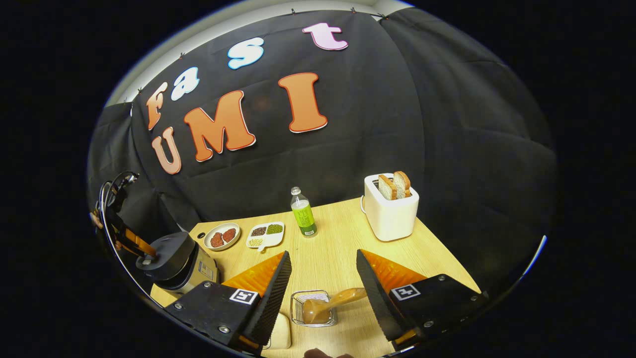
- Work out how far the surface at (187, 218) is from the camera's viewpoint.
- About 0.71 m
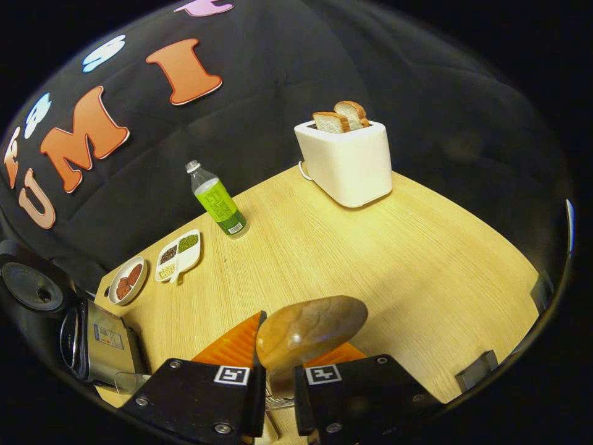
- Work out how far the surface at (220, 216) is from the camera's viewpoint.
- About 0.38 m
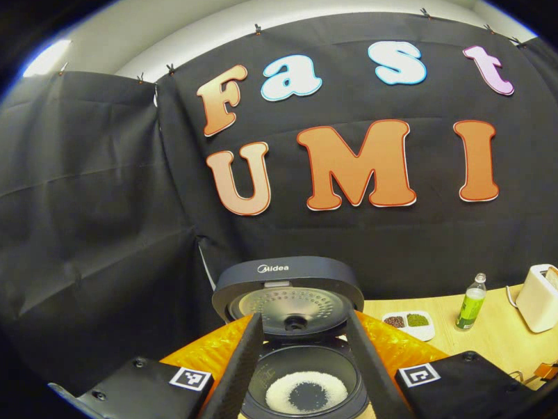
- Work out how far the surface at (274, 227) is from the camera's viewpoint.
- About 0.89 m
